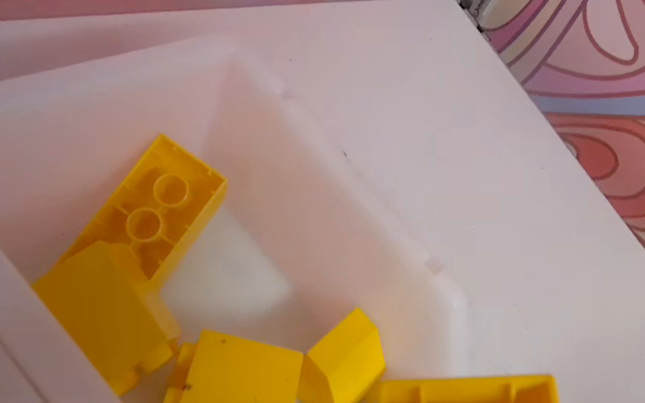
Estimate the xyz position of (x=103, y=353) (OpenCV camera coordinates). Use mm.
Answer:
(-67, 46, 193)

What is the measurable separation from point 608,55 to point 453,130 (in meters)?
0.19

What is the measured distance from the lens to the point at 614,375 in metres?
0.31

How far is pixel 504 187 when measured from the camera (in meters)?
0.37

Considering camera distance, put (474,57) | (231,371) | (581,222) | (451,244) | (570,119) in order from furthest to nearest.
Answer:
1. (570,119)
2. (474,57)
3. (581,222)
4. (451,244)
5. (231,371)

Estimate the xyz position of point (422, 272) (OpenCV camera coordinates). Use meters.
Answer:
(0.040, 0.026, 0.204)

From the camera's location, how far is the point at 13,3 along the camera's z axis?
1.082 feet

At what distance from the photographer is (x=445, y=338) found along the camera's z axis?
0.21 meters

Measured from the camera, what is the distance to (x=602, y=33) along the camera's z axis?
0.44 m

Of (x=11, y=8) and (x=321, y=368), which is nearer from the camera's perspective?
(x=321, y=368)

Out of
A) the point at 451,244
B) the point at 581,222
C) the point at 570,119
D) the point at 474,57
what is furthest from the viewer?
the point at 570,119

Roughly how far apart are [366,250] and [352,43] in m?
0.21

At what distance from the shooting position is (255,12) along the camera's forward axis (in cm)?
37.3

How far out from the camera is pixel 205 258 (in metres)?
0.27

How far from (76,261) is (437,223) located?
19.8 cm

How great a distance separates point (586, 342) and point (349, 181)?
0.21 metres

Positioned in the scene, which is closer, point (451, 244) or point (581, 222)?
point (451, 244)

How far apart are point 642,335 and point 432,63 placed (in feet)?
0.82

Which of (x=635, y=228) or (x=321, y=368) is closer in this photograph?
(x=321, y=368)

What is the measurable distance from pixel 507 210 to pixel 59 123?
0.27 metres

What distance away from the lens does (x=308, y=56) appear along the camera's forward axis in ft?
1.20

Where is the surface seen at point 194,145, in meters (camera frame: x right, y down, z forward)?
(-0.054, -0.024, 0.263)

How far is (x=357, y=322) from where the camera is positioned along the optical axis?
0.23 metres
